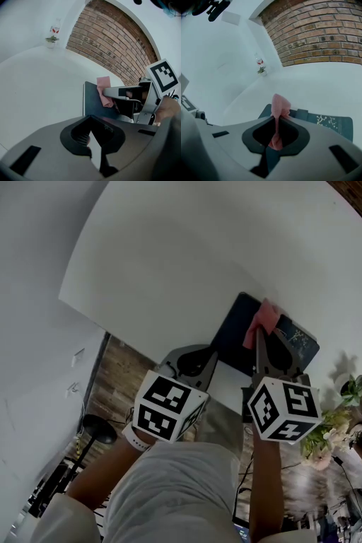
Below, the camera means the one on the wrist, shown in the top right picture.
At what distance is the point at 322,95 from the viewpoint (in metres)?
0.11

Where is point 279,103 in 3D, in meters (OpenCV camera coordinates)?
(0.015, 0.026, 0.101)

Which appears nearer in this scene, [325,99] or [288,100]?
[325,99]

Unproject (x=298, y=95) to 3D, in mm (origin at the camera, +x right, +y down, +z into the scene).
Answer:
(83, 16, 150)

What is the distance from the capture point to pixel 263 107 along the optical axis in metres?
0.19

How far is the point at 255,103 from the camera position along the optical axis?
0.737 feet

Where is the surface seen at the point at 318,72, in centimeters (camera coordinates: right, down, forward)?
(20.6, -8.2, 18.0)

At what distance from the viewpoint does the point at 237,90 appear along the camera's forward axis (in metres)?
0.48

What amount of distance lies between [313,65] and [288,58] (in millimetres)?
377

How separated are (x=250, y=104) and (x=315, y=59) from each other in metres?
0.63

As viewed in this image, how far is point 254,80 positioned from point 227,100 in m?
0.33

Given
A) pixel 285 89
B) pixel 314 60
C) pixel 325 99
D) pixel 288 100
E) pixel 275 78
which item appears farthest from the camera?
pixel 314 60

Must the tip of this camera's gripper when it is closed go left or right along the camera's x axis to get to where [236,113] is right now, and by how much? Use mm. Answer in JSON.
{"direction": "left", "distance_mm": 184}

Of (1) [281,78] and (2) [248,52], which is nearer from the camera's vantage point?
(1) [281,78]

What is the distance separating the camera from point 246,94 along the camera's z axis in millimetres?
364

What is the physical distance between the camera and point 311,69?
0.22m

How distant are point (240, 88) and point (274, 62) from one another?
467mm

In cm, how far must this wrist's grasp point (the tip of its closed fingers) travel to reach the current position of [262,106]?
9.4

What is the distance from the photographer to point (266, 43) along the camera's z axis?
1.571 feet

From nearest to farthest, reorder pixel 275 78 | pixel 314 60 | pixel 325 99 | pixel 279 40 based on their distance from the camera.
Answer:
pixel 325 99
pixel 275 78
pixel 314 60
pixel 279 40

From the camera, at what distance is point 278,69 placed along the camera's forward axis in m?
0.44

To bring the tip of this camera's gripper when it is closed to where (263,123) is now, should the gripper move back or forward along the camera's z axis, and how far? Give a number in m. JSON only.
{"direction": "back", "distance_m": 0.031}

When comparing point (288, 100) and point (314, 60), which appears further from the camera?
point (314, 60)

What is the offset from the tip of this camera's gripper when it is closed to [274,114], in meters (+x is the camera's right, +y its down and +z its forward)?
(0.003, -0.006, -0.010)

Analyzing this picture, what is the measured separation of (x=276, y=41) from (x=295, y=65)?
40.7 centimetres

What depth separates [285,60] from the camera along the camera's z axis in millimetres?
585

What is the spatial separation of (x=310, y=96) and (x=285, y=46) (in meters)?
0.59
